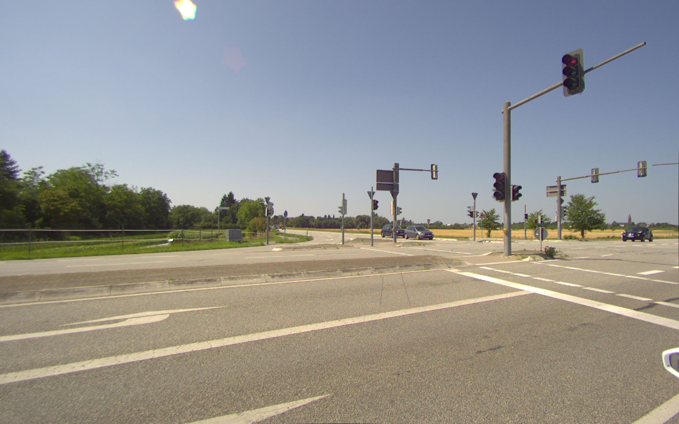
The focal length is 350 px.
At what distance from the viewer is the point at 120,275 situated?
23.8 ft

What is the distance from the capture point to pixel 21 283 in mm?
6326

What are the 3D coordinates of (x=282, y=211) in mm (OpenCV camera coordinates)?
(-5548, -258, 32628)

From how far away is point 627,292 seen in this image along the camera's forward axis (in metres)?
7.05

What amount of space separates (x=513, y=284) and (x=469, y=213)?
92.7 feet

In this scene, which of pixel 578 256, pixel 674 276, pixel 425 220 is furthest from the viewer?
pixel 425 220

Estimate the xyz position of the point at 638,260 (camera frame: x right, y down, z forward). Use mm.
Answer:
(11003, 1627, 12912)

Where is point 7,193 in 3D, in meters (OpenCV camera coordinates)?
(-48.78, -3.00, 50.80)

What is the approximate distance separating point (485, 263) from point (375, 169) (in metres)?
18.6

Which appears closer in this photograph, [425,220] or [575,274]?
[575,274]

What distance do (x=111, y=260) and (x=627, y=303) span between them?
14.3 m

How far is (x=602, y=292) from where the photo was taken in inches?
279

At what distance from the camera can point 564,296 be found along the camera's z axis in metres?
6.68

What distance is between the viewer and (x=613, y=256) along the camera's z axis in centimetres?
1437

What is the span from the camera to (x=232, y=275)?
771cm

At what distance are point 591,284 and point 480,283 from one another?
8.24ft

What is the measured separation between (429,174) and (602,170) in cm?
1678

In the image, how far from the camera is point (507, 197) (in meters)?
14.6

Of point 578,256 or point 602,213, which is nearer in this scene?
point 578,256

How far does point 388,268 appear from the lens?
387 inches

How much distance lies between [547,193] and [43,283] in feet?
138

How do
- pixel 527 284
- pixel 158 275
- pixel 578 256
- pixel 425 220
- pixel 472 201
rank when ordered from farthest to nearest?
1. pixel 425 220
2. pixel 472 201
3. pixel 578 256
4. pixel 527 284
5. pixel 158 275

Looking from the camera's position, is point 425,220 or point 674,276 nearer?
point 674,276
